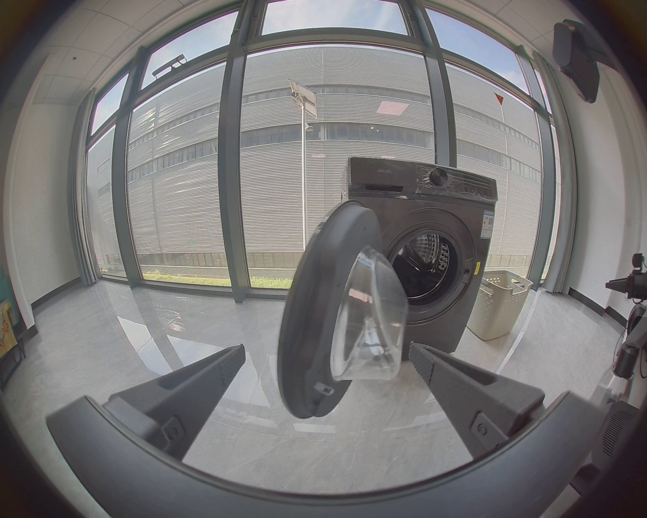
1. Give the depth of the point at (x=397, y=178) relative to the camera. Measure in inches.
18.7 in.
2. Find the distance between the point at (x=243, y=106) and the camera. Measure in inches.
37.5 in.
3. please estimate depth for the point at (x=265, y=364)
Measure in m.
0.719 m.
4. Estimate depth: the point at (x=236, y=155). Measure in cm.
102.9 cm.
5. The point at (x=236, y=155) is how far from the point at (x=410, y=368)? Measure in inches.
63.5 in.
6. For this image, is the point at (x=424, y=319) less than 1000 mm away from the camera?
Yep.
